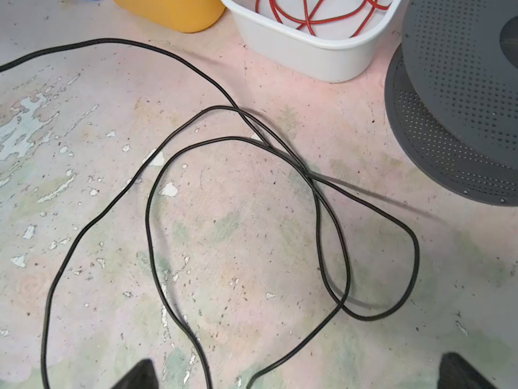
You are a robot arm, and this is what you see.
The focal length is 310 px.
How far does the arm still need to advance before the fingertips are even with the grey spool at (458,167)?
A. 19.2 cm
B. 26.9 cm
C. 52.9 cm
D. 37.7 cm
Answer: A.
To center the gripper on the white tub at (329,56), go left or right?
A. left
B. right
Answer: B.
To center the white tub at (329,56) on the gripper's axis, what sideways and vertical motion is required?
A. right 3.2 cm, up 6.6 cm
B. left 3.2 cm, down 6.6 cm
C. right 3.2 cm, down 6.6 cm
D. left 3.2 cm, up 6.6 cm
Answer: A.
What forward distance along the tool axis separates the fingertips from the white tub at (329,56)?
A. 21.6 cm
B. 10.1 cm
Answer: A.
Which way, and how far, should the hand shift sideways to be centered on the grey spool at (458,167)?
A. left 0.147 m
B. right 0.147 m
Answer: B.
